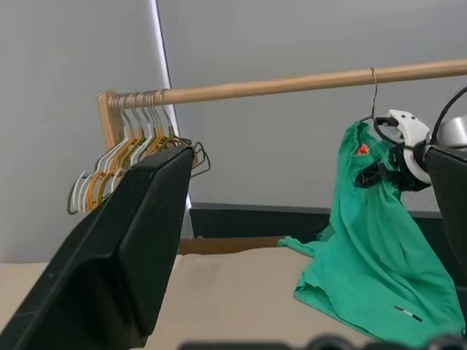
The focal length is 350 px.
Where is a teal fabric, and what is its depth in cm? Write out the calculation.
Position in the image: (375, 265)
Endpoints: (299, 280), (416, 224)
Apparent span = √((416 - 299)² + (280 - 224)²) = 130 px
Real span ≈ 19.5 cm
Depth = focal length × real span / apparent span = 350 × 19.5 / 130 = 52.5 cm
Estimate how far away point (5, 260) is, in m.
0.684
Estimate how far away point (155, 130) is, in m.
0.655
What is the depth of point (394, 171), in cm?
48.8
